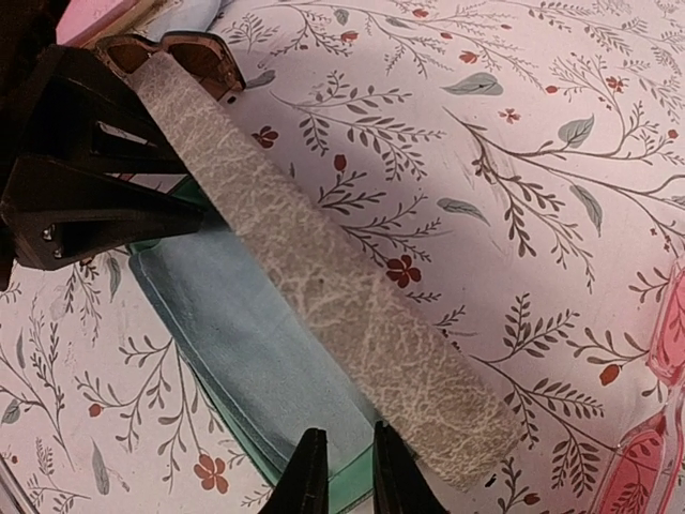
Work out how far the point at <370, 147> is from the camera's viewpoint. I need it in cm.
17.4 cm, roughly.
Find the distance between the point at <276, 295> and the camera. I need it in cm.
Looks like 15.2 cm.
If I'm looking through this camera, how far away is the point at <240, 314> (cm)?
I'd say 15.1 cm.
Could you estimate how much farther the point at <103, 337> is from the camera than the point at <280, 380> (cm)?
About 2.6 cm further away.
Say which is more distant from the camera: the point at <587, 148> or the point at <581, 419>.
It would be the point at <587, 148>.
